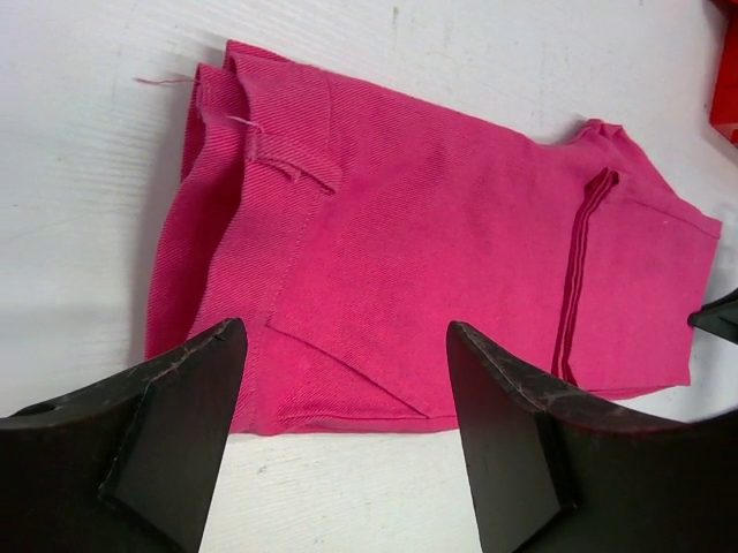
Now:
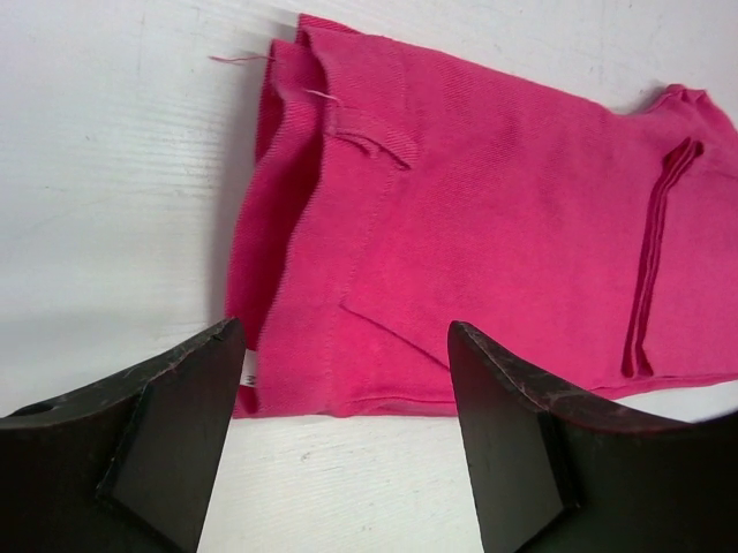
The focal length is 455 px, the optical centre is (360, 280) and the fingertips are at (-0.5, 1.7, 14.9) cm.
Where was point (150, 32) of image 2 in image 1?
[78, 51]
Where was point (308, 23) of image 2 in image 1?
[235, 49]
